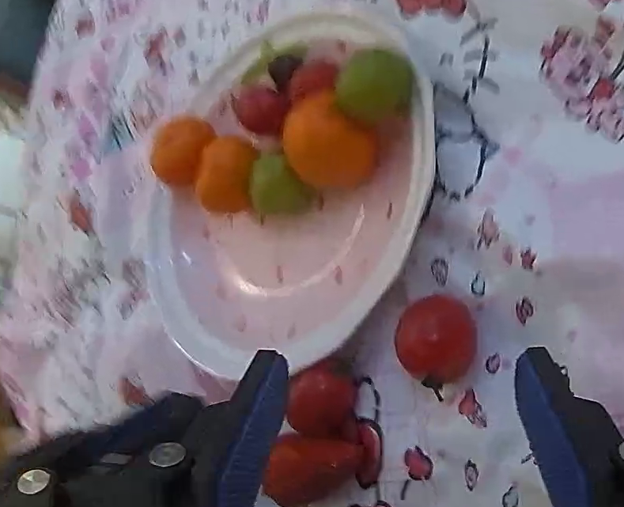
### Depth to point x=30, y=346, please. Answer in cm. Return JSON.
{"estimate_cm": 41.4}

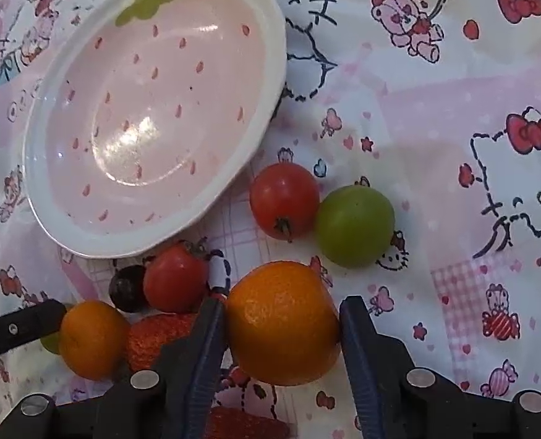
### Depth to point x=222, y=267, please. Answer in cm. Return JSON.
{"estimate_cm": 17.8}

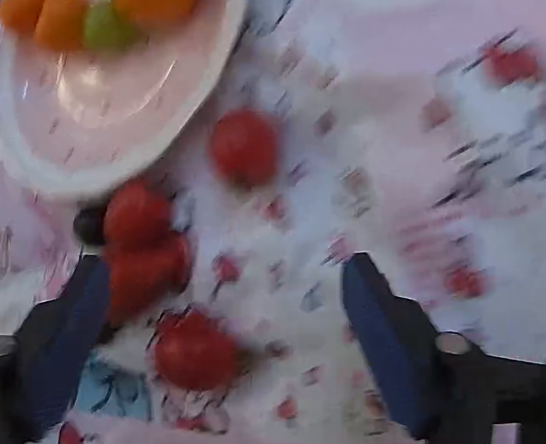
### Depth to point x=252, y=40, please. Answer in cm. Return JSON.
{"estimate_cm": 17.7}

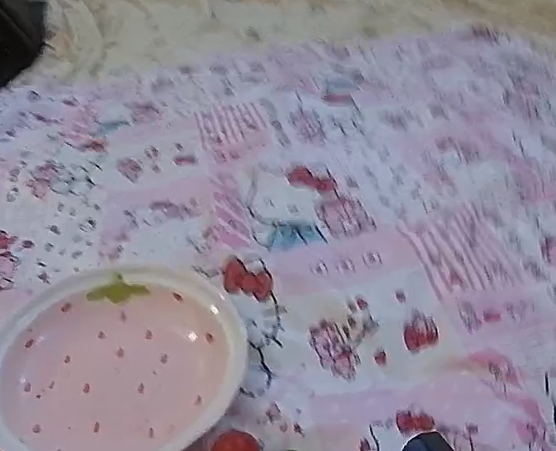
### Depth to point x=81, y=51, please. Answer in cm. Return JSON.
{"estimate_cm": 114.8}

